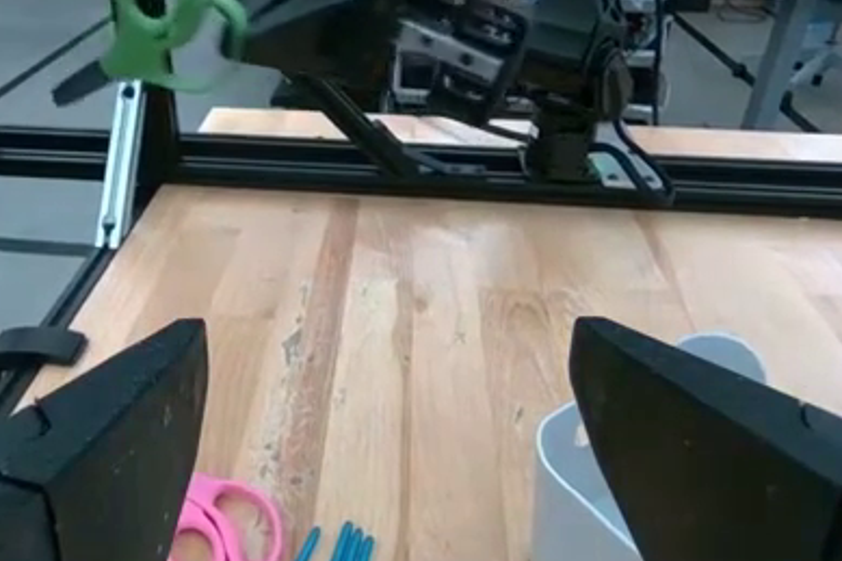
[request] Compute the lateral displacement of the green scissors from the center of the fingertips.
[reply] left by 2.9 inches
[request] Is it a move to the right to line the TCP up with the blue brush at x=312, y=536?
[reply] nope
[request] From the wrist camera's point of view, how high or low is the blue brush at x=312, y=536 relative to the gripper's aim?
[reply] down by 8.0 inches
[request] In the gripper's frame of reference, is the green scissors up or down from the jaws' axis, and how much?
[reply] up by 1.2 inches
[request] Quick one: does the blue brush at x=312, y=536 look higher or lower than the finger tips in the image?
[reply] lower
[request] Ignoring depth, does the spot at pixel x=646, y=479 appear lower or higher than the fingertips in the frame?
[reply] lower
